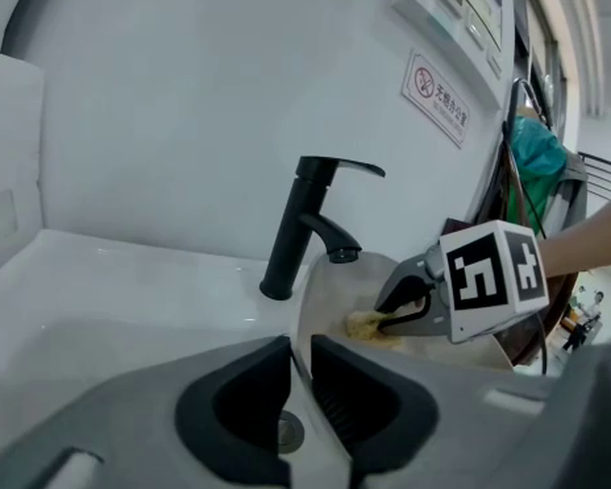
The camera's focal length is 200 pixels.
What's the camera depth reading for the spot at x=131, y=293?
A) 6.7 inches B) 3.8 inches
A

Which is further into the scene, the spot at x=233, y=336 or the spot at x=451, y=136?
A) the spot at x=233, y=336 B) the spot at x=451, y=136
B

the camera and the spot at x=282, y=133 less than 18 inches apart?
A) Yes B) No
A

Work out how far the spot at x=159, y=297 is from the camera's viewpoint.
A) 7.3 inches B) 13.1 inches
A

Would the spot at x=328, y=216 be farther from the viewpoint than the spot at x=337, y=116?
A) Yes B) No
A

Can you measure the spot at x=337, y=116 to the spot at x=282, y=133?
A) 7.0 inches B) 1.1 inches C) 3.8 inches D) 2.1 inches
C

